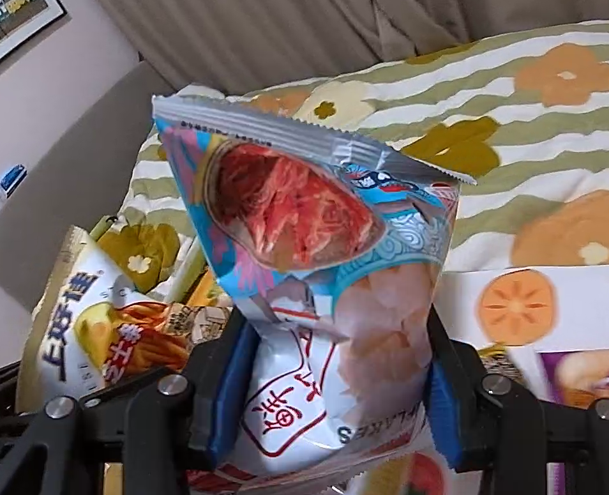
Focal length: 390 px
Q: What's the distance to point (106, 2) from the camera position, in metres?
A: 1.25
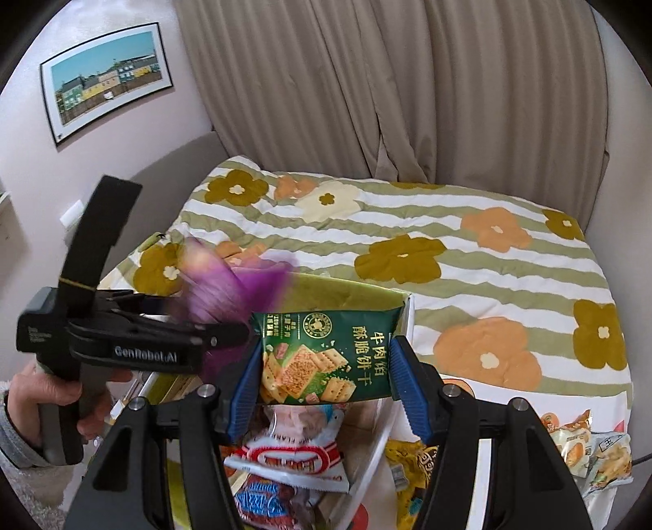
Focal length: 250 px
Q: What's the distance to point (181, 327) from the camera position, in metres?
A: 0.11
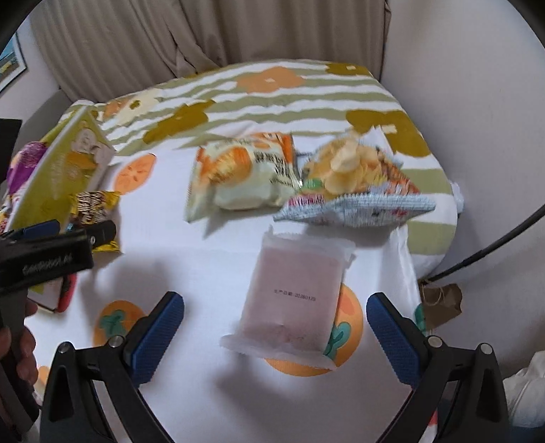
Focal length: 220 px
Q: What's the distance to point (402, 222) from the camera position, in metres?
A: 0.14
